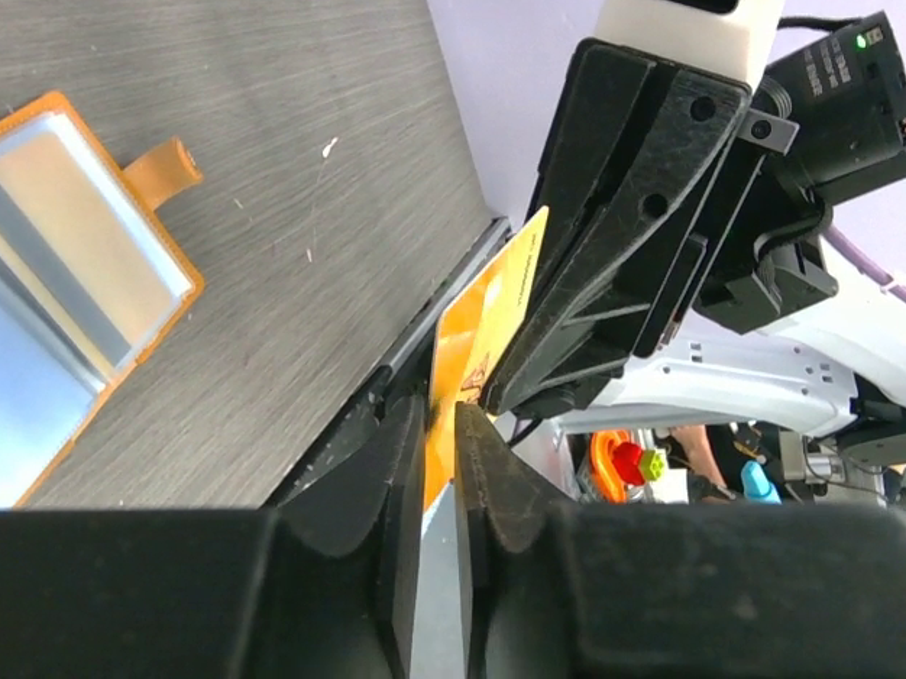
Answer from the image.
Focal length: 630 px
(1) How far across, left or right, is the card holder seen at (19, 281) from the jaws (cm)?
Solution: 15.3 cm left
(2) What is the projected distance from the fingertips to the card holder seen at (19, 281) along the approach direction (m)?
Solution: 0.079 m
